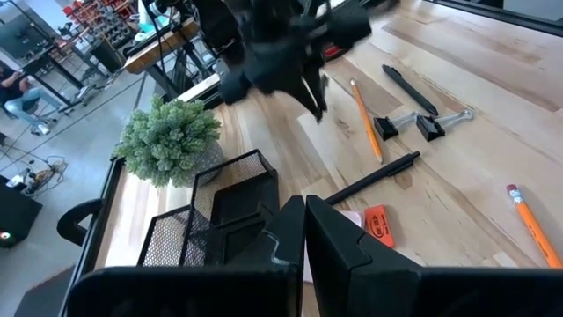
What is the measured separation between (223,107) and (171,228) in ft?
1.25

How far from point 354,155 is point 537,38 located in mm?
267

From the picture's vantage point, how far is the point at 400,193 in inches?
11.93

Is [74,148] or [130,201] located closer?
[130,201]

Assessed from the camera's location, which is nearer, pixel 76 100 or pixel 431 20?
pixel 431 20

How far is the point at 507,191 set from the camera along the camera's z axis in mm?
255

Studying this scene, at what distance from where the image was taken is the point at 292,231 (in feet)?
0.24

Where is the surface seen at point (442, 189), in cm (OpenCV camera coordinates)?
(16.0, 2.9, 28.4)

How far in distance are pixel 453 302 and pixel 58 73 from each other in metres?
6.02

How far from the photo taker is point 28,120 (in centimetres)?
424.3

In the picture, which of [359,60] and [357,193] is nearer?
[357,193]

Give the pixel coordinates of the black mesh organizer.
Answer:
[220, 211]

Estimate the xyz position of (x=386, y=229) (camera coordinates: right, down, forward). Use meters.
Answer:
(0.101, 0.067, 0.278)

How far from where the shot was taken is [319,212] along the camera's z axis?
8.8cm

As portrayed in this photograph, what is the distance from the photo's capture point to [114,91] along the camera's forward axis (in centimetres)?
463.4

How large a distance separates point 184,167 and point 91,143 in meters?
3.85

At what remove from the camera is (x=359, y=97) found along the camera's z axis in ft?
1.42

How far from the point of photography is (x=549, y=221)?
228 millimetres

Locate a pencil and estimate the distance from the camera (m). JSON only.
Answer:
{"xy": [365, 119], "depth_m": 0.391}
